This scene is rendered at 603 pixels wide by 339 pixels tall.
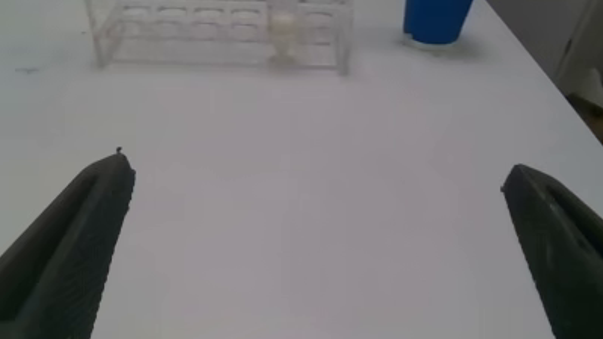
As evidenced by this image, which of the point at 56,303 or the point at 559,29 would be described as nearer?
the point at 56,303

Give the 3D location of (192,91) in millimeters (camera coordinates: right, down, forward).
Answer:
(-97, -68, 434)

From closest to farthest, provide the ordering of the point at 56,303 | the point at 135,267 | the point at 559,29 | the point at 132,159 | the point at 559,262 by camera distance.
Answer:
the point at 56,303, the point at 559,262, the point at 135,267, the point at 132,159, the point at 559,29

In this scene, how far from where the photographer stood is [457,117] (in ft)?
1.390

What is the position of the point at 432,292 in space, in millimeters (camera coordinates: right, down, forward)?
(74, 70, 276)

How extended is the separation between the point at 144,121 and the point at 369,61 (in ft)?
0.751

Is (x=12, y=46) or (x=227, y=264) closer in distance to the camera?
(x=227, y=264)

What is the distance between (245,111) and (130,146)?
9.9cm

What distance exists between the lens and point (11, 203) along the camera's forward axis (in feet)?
1.023

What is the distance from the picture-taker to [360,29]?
0.552 m

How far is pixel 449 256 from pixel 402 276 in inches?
1.39

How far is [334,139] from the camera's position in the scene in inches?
15.27

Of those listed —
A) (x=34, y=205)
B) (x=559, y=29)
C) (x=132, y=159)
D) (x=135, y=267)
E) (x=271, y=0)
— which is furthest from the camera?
(x=559, y=29)

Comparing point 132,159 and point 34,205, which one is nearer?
point 34,205

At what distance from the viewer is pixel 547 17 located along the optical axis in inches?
60.00

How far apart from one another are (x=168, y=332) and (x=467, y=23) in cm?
49.3

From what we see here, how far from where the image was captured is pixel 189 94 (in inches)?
16.90

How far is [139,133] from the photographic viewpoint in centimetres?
38.1

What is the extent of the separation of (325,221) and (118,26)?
0.300m

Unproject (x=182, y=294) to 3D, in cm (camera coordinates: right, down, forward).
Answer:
(-6.6, 6.9, 26.4)

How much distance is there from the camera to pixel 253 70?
469 millimetres

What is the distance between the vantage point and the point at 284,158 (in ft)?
1.202

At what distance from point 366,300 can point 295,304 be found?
0.040 meters
